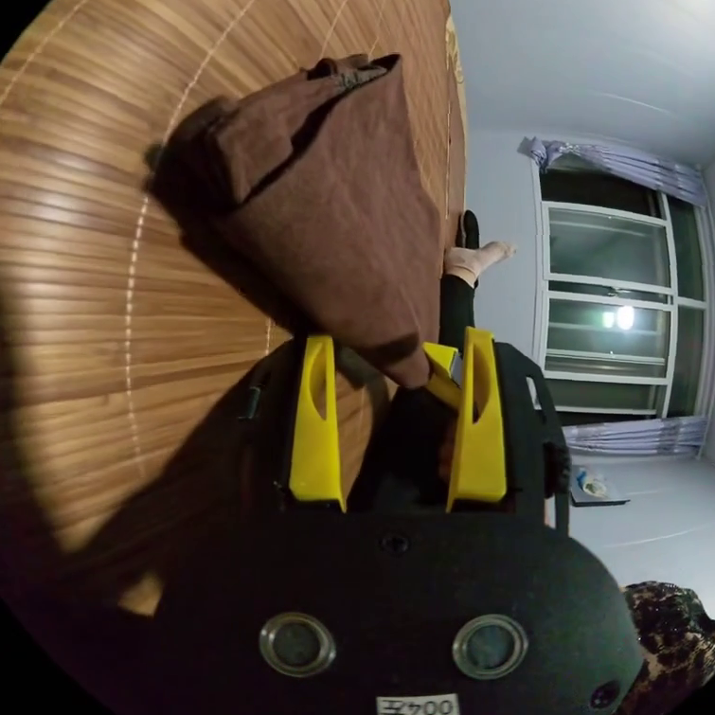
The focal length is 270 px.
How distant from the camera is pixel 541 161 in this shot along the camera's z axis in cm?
175.5

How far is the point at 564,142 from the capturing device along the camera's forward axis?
1.542m

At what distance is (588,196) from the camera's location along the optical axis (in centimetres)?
172.0

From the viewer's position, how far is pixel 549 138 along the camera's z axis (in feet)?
5.353

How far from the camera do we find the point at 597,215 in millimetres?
1727
